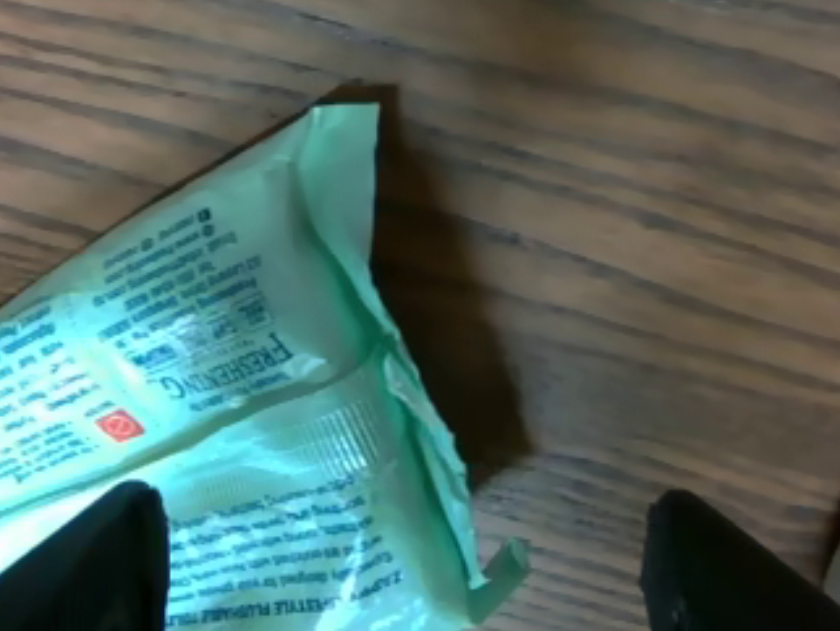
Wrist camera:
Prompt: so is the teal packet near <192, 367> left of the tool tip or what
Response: yep

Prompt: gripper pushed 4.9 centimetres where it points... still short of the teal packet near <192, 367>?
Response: nope

